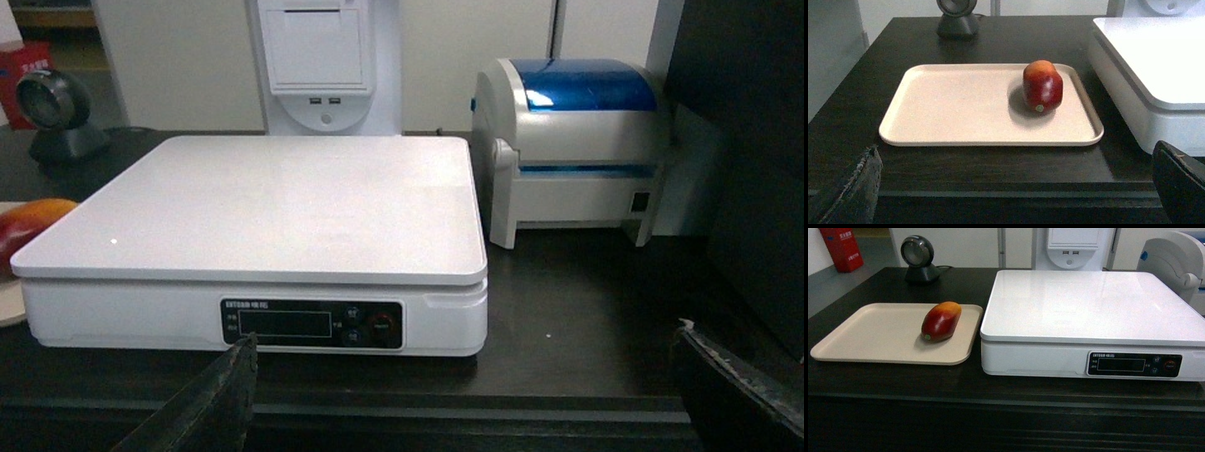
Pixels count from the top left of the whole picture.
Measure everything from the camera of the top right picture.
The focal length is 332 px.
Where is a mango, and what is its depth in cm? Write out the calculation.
Position in the image: (1043, 86)
Edges: (1023, 87), (1063, 87)
Apparent span = 1063 − 1023 = 40 px
Physical span ≈ 5.7 cm
Depth = focal length × physical span ÷ apparent span = 332 × 5.7 ÷ 40 = 47.3 cm
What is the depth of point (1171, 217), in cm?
9.1
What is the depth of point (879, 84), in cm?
57.9
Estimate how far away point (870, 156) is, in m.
0.093
